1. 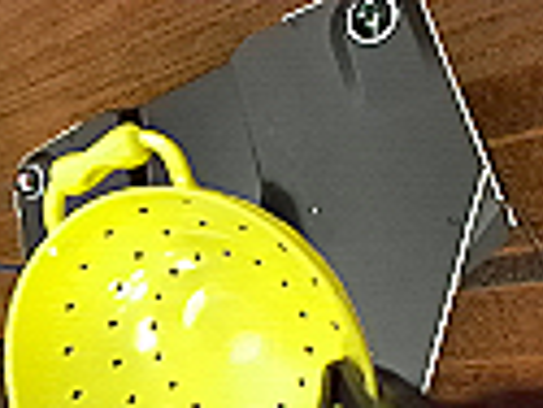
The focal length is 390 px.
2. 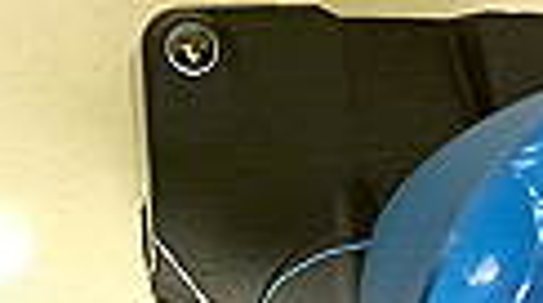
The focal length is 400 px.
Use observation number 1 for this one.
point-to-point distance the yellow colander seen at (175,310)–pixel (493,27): 26.5 inches.
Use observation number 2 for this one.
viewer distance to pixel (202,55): 17.4 inches.
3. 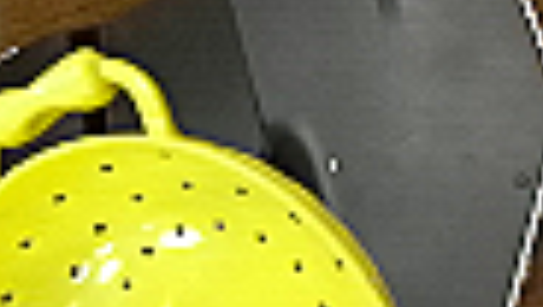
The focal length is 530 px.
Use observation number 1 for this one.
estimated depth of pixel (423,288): 14.4 inches.
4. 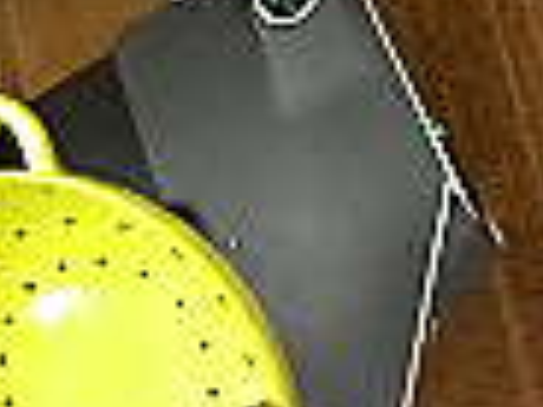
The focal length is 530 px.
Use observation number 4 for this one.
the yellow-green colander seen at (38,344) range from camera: 6.0 inches.
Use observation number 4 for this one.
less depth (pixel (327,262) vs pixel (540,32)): Pixel (327,262).
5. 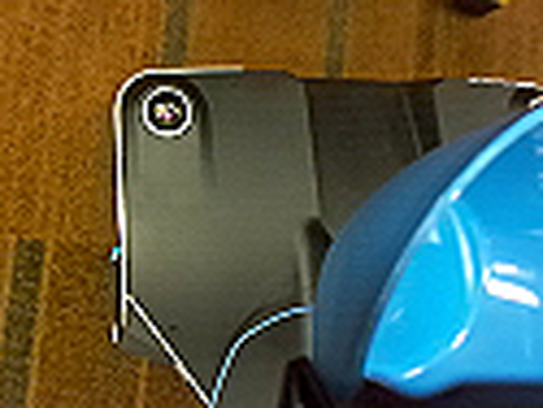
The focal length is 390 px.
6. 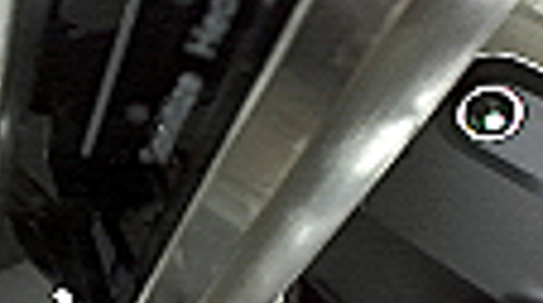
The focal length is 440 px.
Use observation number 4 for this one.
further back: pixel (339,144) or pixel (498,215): Pixel (498,215).
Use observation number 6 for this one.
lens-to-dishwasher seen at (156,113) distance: 4.8 inches.
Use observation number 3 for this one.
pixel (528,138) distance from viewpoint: 14.3 inches.
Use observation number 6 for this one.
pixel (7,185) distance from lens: 4.9 inches.
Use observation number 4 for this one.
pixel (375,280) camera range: 16.3 inches.
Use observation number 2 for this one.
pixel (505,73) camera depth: 20.5 inches.
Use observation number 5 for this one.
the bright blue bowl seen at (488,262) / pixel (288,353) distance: 11.3 inches.
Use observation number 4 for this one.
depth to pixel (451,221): 16.1 inches.
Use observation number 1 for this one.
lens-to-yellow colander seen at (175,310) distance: 6.0 inches.
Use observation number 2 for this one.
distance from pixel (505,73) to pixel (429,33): 4.5 inches.
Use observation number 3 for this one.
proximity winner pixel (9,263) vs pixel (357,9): Pixel (9,263).
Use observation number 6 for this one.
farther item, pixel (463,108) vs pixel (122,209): Pixel (463,108).
